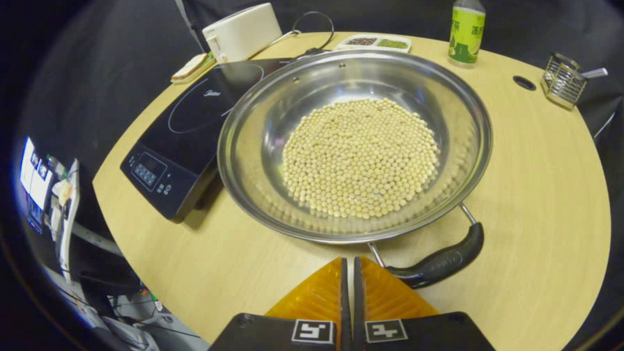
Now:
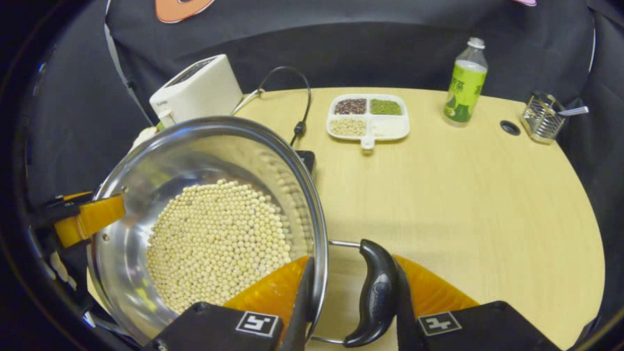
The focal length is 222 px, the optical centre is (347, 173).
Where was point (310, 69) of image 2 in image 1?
[341, 18]
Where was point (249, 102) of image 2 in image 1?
[285, 39]
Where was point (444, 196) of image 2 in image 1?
hidden
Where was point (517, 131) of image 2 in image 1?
[531, 88]
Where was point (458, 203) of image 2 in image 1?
hidden
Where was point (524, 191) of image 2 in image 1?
[513, 132]
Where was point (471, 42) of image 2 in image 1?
out of view
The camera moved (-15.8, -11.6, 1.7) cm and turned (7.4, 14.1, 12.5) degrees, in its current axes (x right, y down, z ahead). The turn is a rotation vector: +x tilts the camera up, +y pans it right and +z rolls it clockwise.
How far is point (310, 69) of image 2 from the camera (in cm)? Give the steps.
In image 1: (341, 18)
Lens distortion: too large to triangulate
Depth by eye ≈ 56.5 cm
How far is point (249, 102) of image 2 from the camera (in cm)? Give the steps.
In image 1: (285, 39)
Lens distortion: too large to triangulate
Depth by eye ≈ 51.3 cm
